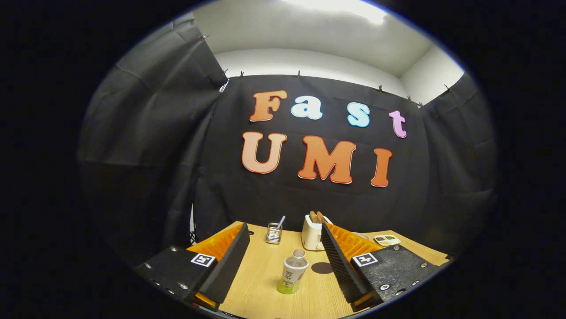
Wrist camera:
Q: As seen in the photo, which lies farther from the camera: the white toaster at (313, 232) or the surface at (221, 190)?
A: The surface at (221, 190).
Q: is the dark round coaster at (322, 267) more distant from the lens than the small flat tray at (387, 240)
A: No.
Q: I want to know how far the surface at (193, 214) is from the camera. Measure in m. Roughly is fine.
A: 0.83 meters.
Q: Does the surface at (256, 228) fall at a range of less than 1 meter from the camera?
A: Yes.
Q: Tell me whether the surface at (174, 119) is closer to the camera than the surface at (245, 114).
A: Yes.
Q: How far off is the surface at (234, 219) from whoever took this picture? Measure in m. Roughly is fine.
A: 0.88 meters.
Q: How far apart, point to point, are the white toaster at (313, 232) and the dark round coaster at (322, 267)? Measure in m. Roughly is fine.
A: 0.18 meters.
